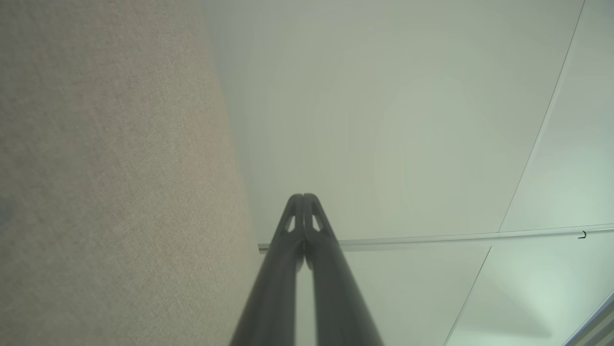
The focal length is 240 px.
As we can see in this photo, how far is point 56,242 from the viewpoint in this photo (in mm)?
119

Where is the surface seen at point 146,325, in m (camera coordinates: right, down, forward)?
(-0.124, 0.122, 0.179)

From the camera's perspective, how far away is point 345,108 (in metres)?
0.624

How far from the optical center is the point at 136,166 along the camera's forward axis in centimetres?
17.6

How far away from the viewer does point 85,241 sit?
13.5cm

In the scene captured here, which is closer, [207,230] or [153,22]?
[153,22]

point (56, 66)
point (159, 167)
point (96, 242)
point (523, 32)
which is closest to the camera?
point (56, 66)

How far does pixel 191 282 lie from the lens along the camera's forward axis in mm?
240

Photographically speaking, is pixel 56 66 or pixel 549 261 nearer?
pixel 56 66

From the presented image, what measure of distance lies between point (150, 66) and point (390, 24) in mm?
524

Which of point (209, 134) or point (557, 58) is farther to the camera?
point (557, 58)

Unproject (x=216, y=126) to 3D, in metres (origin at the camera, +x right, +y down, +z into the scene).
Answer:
(-0.124, -0.058, 0.329)

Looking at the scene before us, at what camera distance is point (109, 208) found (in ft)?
0.498

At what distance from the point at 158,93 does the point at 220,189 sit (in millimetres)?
159

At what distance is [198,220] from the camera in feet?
0.855

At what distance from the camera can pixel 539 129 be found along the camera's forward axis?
60.6 centimetres

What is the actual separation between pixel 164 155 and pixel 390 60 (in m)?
0.543

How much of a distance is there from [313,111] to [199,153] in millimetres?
411

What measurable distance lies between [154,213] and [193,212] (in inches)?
2.36

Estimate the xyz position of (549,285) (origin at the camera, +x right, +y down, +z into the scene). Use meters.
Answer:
(0.883, 0.423, 0.805)

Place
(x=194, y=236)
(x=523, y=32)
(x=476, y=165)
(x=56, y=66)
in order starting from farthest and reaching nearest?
1. (x=476, y=165)
2. (x=523, y=32)
3. (x=194, y=236)
4. (x=56, y=66)

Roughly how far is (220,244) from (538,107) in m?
0.803

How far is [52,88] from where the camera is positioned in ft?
0.387
